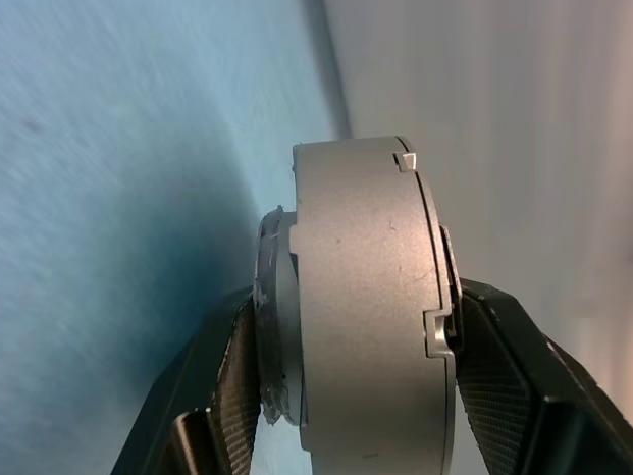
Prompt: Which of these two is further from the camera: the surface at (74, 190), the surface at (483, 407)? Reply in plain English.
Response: My answer is the surface at (74, 190).

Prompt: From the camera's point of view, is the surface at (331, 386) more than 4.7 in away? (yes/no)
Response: no

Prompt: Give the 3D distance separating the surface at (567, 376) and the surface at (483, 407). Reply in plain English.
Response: roughly 0.7 in

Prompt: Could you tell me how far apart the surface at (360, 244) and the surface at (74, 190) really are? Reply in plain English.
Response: About 3.1 in, straight-line.

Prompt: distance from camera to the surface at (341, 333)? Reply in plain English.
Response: I'd estimate 3.0 in.

